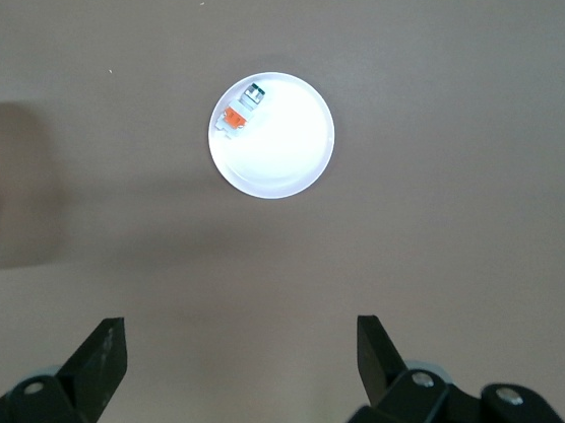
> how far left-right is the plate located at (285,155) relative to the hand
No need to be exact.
4 centimeters to the right
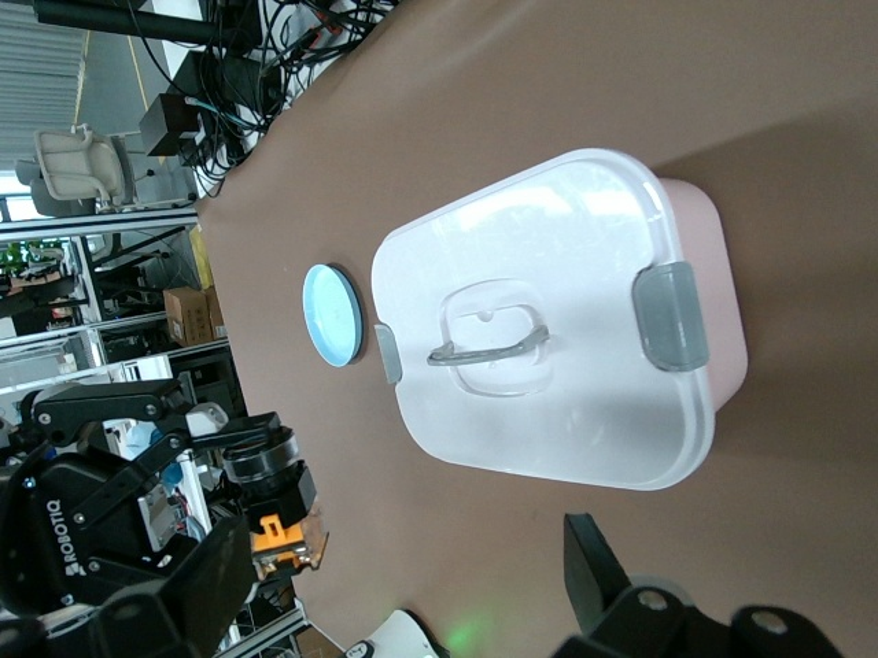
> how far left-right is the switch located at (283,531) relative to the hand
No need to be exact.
6 centimeters to the left
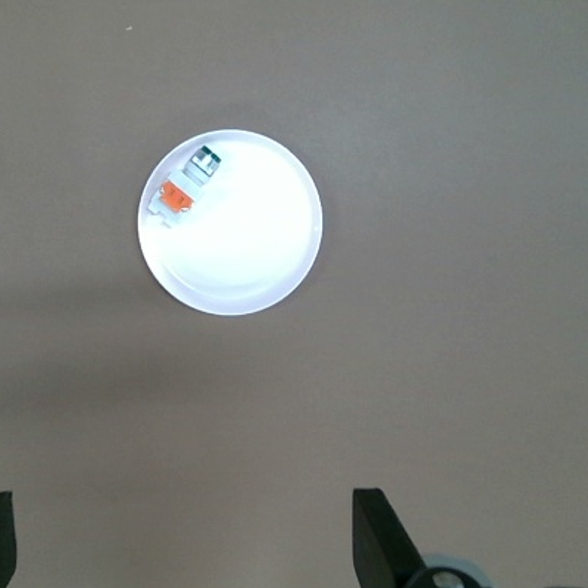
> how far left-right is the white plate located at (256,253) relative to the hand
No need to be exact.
5 centimeters to the right
